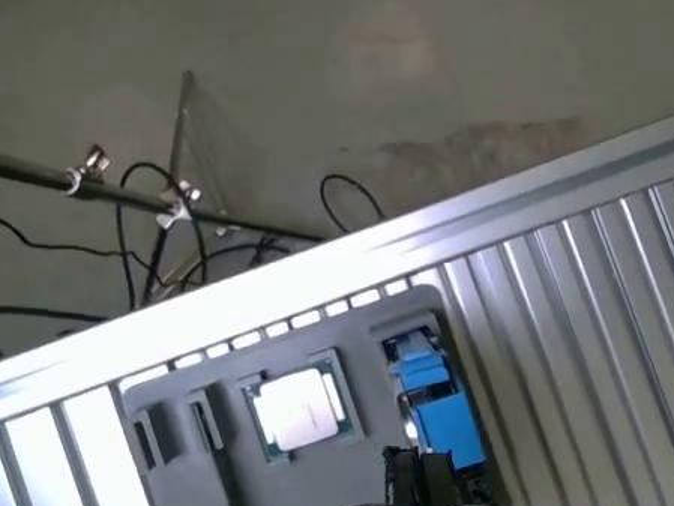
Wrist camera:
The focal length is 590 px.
[INFO] lens-to-floor at (418,14) distance: 1.22 m.
[INFO] the point at (78,122) distance from viewpoint: 1.25 m.
[INFO] Euclidean distance the point at (21,323) to the floor at (418,14): 1.04 m.
[INFO] the point at (318,460) / the point at (652,53) distance: 1.18 m.
[INFO] measured depth of the point at (445,401): 0.21 m.
[INFO] the point at (318,460) z-depth: 0.37 m.
[INFO] the point at (652,53) camera distance: 1.18 m.
